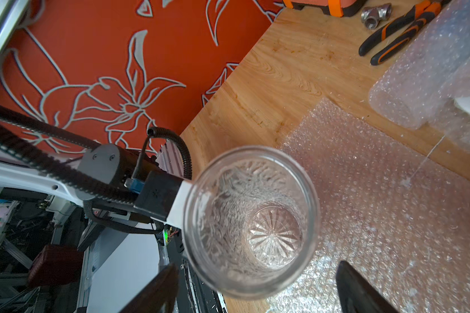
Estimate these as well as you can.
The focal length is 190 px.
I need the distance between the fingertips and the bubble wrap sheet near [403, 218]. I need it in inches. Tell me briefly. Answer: My estimate: 9.6 in.
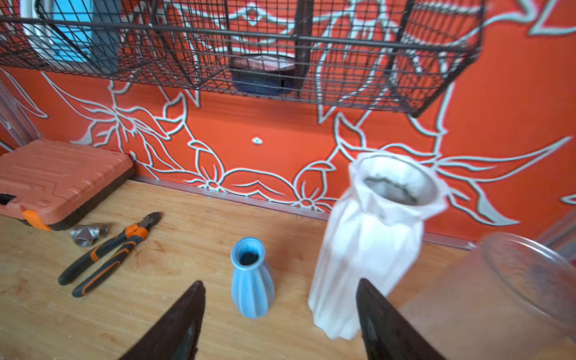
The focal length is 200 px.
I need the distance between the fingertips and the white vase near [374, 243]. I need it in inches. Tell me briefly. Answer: My estimate: 3.8 in.
